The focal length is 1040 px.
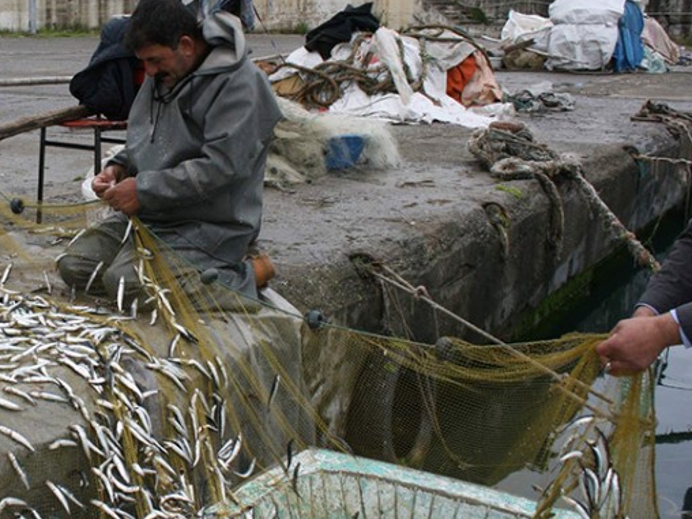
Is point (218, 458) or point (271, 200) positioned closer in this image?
point (218, 458)

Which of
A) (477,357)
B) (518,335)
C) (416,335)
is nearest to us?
(477,357)

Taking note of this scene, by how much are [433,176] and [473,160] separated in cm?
93

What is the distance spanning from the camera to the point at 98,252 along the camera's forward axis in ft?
16.4

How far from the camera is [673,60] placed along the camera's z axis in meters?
23.2

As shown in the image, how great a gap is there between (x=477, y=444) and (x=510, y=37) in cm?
1862

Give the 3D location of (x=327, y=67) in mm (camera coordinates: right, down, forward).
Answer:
(-215, -2236, 12048)

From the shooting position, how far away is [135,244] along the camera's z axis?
188 inches

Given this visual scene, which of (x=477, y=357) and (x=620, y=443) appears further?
(x=477, y=357)

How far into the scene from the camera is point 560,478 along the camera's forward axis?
3386 mm

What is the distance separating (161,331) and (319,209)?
10.5 ft

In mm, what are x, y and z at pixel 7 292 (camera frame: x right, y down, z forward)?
(-1599, 155, 4808)

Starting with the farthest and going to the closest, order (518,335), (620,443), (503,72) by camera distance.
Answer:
1. (503,72)
2. (518,335)
3. (620,443)

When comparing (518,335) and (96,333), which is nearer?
(96,333)

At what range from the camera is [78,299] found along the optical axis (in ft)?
16.3

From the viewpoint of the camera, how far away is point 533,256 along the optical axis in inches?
350

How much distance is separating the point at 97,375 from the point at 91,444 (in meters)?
0.34

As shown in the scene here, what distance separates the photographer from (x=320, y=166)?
8.87m

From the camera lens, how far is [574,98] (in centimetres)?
1582

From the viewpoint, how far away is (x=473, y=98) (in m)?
13.5

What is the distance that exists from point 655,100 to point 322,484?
1325 centimetres

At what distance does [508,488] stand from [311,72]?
21.0ft

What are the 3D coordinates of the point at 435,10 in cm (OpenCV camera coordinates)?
(300, -841, 3513)
